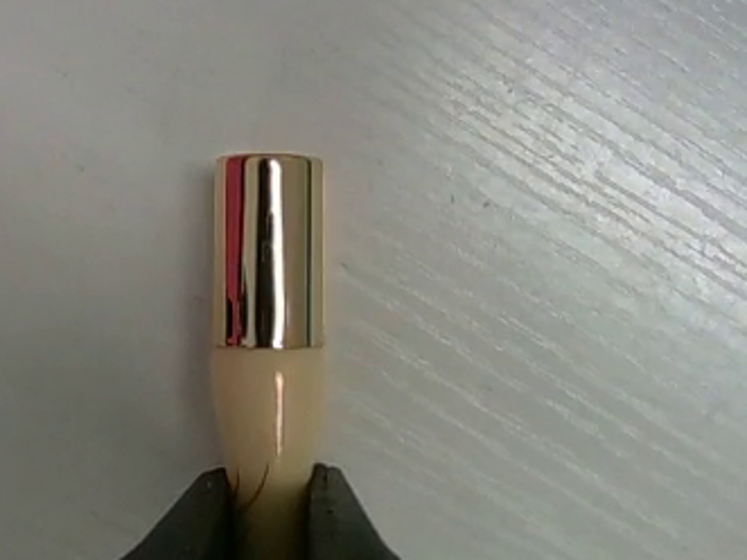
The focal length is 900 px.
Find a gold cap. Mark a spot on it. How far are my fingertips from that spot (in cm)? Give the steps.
Where the fingertips would meet: pixel (273, 488), depth ≈ 14.9 cm
Gold cap: pixel (267, 195), depth ≈ 14.4 cm
Forward = object depth − fingertip depth = 14.4 − 14.9 = -0.5 cm
Right of the fingertips ≈ -0.1 cm
Down from the fingertips ≈ -4.8 cm
Straight-line distance = √(forward² + right² + down²) = √((-0.5)² + (-0.1)² + (-4.8)²) = 4.8 cm
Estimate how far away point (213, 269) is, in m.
0.15
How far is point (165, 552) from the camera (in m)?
0.10
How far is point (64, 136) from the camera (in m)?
0.15
